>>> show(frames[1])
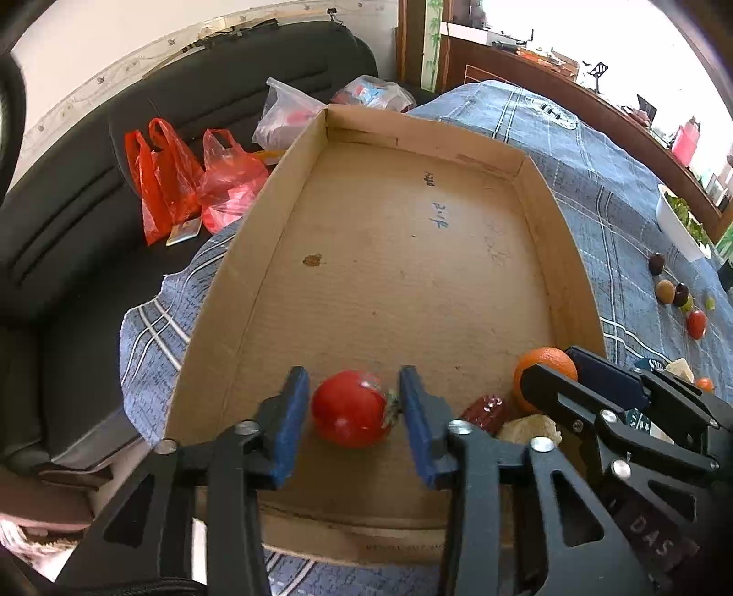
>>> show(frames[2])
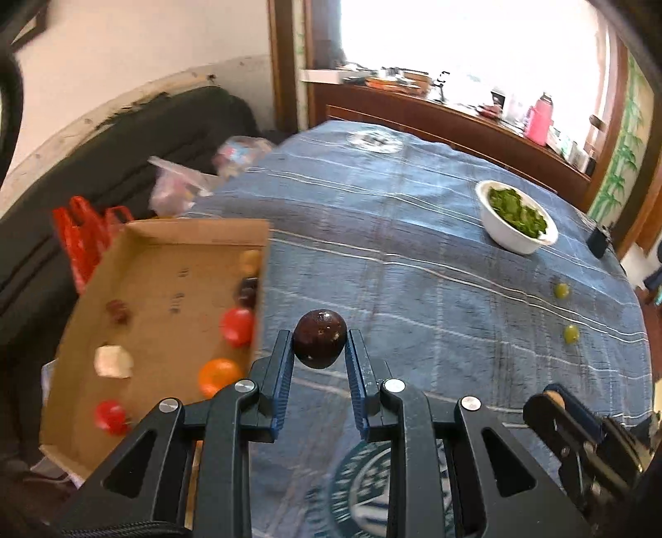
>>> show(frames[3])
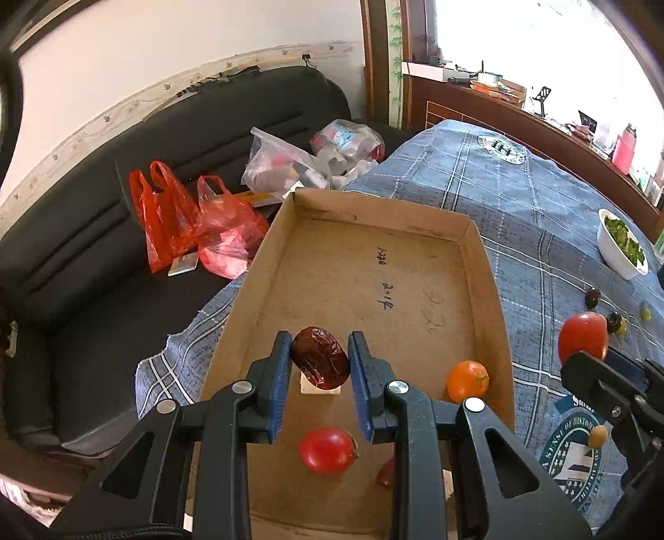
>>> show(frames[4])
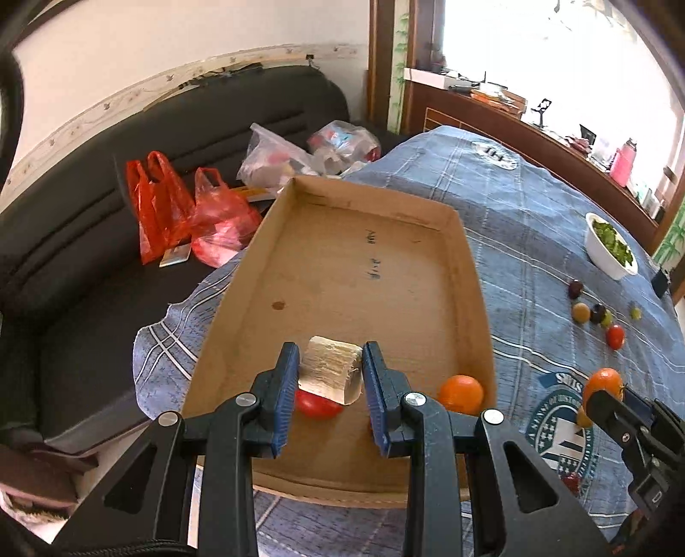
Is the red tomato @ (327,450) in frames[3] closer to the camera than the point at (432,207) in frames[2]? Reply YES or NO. YES
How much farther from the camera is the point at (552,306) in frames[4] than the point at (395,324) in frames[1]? 90 mm
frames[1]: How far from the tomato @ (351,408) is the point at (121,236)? 950 mm
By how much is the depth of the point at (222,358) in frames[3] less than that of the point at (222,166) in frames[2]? 739 mm
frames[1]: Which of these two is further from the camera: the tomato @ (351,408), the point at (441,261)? The point at (441,261)
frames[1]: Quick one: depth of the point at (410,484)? 110 mm
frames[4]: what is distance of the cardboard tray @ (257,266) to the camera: 233 mm
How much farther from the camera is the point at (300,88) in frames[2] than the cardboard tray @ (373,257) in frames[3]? 910 mm
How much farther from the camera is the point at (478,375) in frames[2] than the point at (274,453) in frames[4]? 126 mm
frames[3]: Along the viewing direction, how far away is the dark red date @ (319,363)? 107 mm
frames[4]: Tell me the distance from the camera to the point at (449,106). 818 mm
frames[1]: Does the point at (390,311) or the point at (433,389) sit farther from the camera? The point at (390,311)
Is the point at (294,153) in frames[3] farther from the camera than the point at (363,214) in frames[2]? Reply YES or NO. YES
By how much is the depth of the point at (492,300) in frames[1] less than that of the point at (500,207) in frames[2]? 139 mm
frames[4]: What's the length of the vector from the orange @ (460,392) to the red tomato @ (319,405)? 99 mm
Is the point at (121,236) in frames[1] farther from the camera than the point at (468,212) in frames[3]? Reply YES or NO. YES
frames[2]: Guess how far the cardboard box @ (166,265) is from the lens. 271 mm
